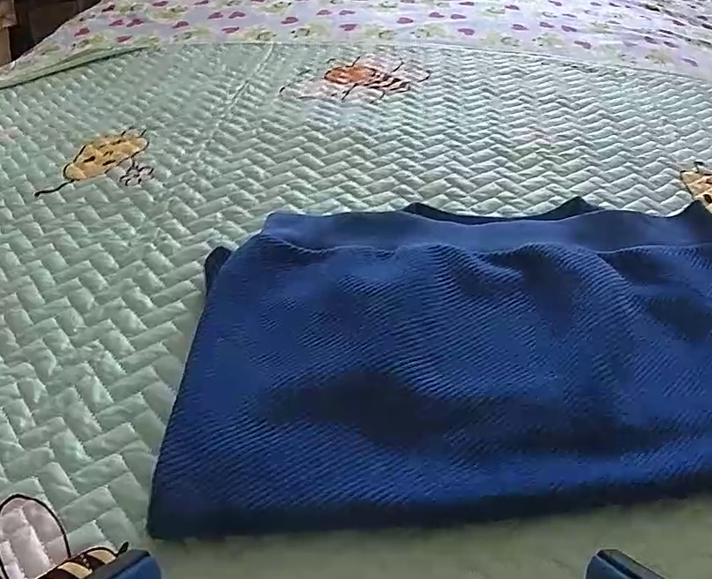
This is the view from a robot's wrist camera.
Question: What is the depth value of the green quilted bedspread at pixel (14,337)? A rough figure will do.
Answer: 0.41 metres

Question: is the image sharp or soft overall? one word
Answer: Soft

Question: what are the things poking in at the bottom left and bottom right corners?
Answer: the gripper's fingertips

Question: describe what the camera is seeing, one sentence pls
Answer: A folded blue ribbed garment lies on a pale green quilted bedspread decorated with bees and other bugs, with two gripper tips at the bottom edge.

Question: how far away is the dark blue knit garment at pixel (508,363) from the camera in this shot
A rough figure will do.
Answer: 0.36 metres

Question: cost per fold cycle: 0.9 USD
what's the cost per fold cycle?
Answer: The cost per fold cycle is 0.9 USD.

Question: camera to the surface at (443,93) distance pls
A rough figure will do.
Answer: 0.72 metres

